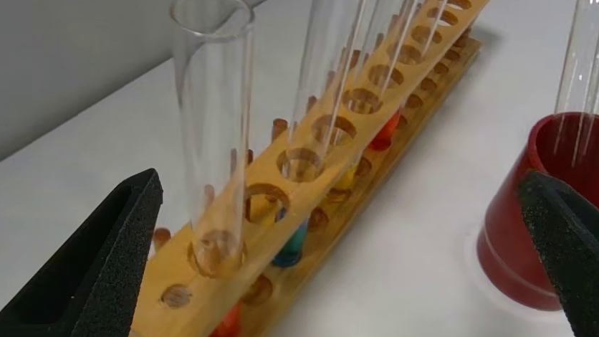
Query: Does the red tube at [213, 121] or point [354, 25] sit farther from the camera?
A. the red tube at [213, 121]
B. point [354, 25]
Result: B
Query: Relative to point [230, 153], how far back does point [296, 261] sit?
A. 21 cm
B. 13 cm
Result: B
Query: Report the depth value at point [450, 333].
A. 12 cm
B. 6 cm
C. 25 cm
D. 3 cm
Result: C
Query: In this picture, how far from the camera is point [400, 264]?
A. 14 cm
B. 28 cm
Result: B
